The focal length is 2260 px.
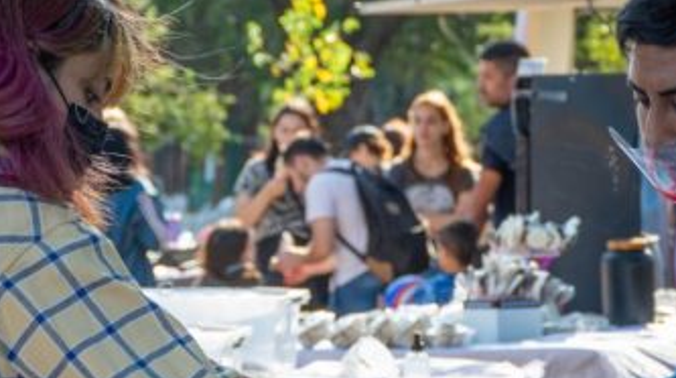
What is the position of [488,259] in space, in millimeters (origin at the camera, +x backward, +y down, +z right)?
(-8061, 250, 535)

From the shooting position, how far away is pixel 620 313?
8739 mm

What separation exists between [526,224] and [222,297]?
241 centimetres

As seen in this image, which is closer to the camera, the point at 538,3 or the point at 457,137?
the point at 457,137

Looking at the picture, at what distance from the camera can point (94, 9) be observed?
289 centimetres

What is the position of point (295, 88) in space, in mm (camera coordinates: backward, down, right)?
(-19970, -886, -376)

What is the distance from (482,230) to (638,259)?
2.00 m

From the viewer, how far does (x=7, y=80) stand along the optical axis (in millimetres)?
2792

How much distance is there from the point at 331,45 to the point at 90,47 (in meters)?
17.4

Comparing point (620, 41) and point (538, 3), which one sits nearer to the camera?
point (620, 41)

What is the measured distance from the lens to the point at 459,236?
32.0 feet

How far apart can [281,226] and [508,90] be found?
148 cm

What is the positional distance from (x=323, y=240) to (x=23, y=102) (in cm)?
735

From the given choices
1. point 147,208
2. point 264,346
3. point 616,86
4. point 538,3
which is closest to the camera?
point 264,346

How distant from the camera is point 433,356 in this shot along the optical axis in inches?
281

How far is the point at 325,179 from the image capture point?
1017cm

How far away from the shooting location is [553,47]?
50.8 ft

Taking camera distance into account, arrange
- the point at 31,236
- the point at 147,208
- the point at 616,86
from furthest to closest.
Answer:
the point at 616,86 → the point at 147,208 → the point at 31,236

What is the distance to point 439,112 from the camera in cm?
1114

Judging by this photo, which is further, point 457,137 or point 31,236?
point 457,137

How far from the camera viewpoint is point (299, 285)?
34.1 ft

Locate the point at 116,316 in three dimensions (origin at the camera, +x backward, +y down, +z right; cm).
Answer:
(-269, 15, -26)

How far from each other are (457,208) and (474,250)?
1.20 m
